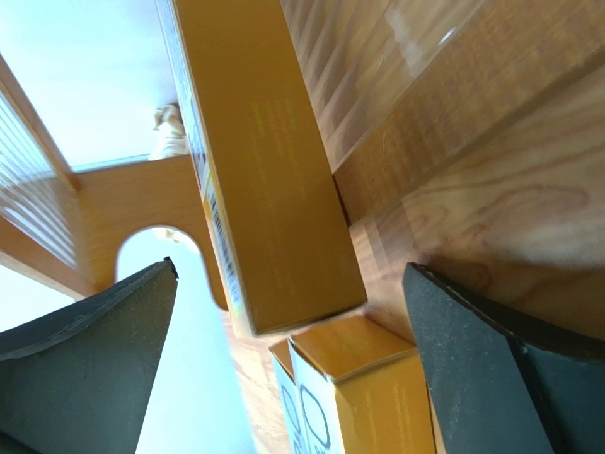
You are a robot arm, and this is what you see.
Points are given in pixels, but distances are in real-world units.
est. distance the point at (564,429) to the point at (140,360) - 10.2 cm
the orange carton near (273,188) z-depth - 14.3 cm
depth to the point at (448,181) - 12.8 cm
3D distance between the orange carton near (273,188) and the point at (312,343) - 7.5 cm
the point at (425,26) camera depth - 12.0 cm
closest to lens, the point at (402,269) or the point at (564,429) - the point at (564,429)
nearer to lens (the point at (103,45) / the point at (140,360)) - the point at (140,360)
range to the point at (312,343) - 17.9 cm
